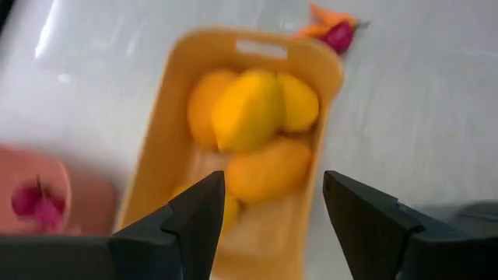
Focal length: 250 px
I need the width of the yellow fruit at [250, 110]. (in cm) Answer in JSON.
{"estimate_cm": 5.7}

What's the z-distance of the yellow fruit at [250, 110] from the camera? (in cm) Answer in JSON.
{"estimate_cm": 18.6}

